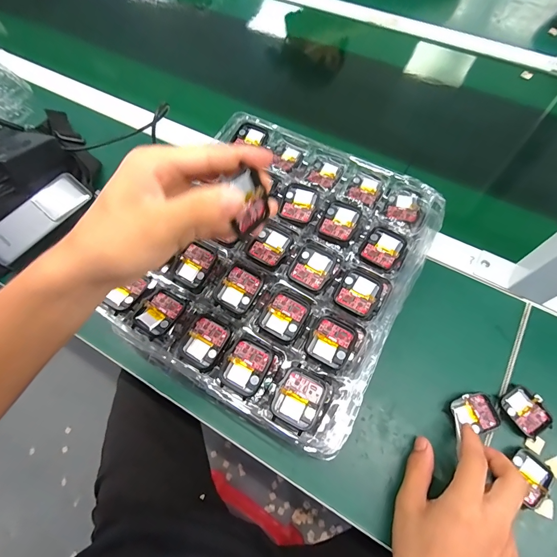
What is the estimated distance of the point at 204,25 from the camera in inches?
50.37

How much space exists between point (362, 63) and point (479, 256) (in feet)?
3.342

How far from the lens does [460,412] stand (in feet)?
1.103

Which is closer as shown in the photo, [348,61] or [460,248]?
[460,248]

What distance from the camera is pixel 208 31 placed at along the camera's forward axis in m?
1.307

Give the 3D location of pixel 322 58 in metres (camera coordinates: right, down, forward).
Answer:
(0.151, -0.750, 1.133)

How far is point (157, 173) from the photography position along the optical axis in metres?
0.215

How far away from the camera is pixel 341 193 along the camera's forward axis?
366mm

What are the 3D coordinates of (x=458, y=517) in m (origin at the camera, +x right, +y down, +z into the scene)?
(0.137, 0.183, 0.254)

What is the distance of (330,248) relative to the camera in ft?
1.112

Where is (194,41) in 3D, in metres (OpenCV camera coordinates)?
(-0.341, -0.957, 1.342)

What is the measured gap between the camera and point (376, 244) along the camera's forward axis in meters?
0.332

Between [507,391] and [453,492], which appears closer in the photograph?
[453,492]

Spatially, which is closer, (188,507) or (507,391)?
(507,391)

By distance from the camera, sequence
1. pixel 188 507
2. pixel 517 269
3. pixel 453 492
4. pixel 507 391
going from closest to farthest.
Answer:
pixel 453 492 → pixel 507 391 → pixel 517 269 → pixel 188 507

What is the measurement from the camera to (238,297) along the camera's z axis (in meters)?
0.311

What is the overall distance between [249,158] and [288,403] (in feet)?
0.628

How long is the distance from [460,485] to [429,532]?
0.147 feet

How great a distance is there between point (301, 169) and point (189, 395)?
0.289 m

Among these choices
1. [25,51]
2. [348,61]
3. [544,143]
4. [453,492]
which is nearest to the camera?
[453,492]

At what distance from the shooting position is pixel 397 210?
1.182 feet

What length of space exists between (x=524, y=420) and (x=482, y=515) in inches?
4.86

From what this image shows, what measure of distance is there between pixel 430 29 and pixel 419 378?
2.147 feet
